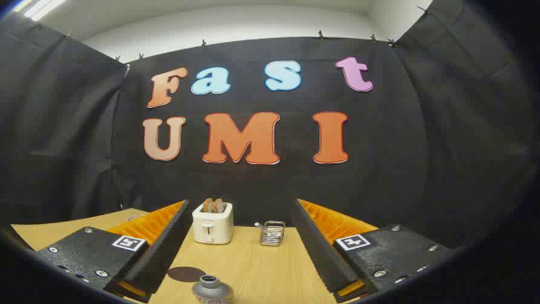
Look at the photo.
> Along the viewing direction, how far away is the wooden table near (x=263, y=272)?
499 mm
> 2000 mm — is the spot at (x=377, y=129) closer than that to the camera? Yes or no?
yes
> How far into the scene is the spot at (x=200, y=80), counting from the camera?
985 mm
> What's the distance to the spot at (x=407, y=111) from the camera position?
906 mm
